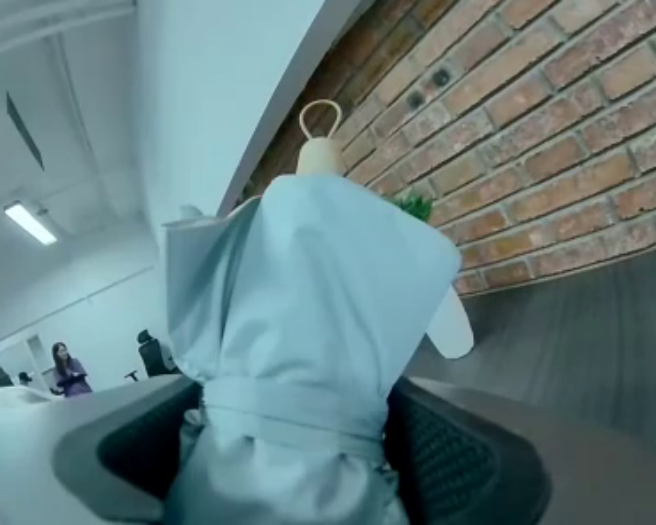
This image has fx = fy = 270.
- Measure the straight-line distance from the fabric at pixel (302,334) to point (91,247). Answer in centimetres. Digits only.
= 509.8
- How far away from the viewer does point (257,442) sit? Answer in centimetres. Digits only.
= 6.3
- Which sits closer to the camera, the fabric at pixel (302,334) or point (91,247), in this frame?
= fabric at pixel (302,334)
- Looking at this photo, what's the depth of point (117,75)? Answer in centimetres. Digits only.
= 149.3
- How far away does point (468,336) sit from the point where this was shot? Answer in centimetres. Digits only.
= 43.3
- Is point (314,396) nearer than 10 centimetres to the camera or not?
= Yep.
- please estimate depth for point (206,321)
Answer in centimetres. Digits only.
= 7.9
